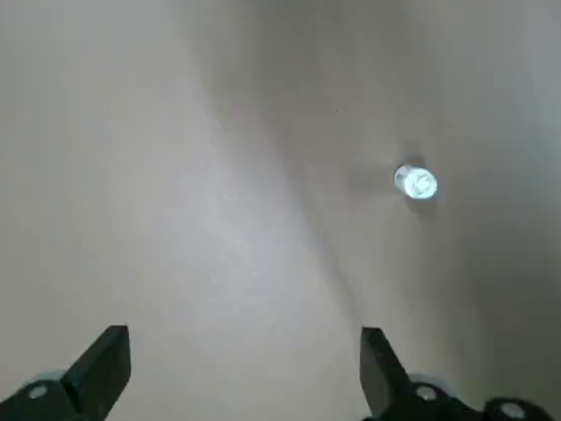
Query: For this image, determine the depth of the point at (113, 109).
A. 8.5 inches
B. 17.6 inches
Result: B.
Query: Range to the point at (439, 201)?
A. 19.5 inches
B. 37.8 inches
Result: A.
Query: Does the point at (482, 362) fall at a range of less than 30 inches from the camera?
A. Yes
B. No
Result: A.
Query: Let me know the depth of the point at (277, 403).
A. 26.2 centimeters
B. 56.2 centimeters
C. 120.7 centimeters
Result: B.
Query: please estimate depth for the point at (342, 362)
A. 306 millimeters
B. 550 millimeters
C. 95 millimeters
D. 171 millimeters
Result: B.
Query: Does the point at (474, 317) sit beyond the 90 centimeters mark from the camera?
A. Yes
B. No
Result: B.
